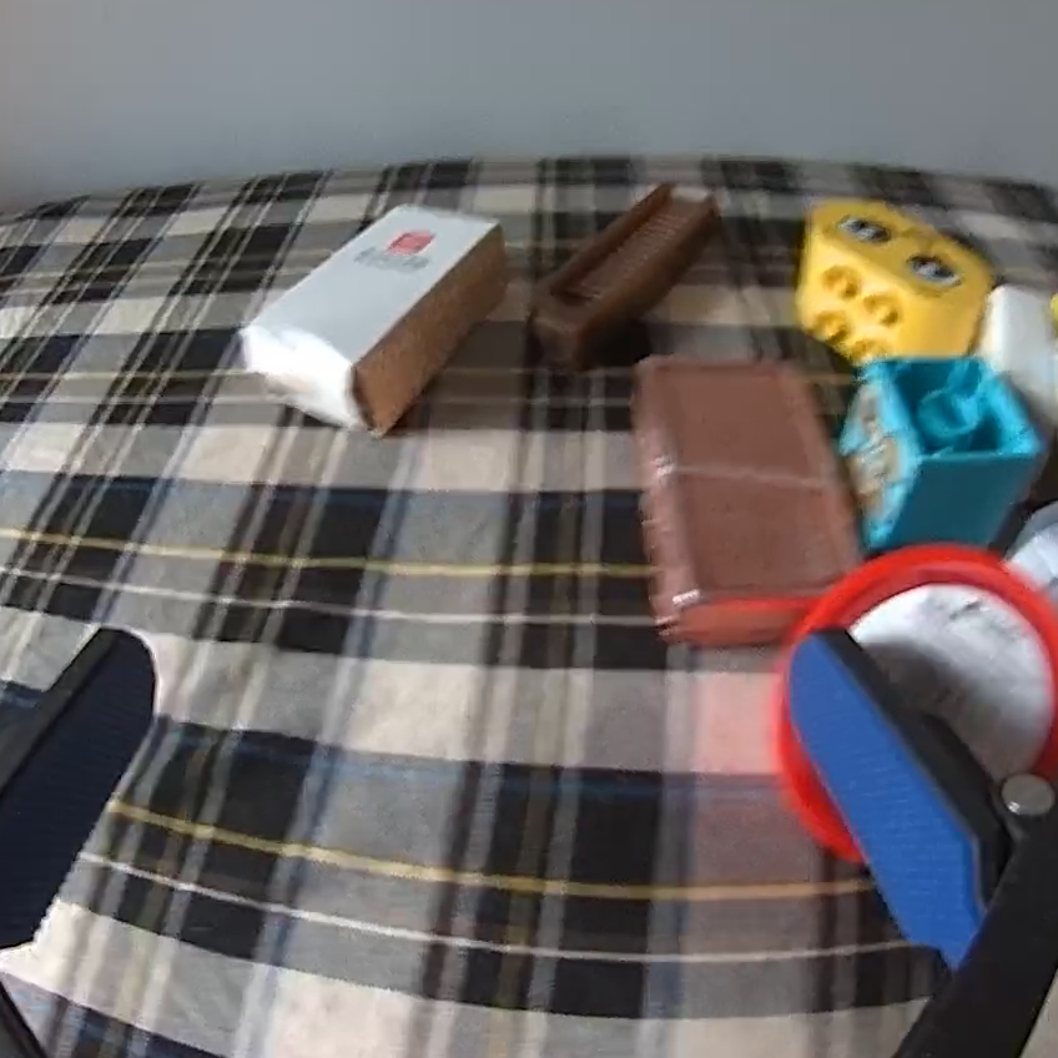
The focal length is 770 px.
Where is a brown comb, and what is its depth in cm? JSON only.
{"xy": [623, 290], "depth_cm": 22.2}
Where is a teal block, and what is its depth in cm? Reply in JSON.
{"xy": [941, 452], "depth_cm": 13.4}
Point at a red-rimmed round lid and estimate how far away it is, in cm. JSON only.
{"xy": [953, 664], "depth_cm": 11.2}
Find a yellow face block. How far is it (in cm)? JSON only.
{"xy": [878, 277], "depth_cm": 18.7}
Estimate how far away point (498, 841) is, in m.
0.12
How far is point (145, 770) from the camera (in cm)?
13.8
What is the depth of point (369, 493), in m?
0.19
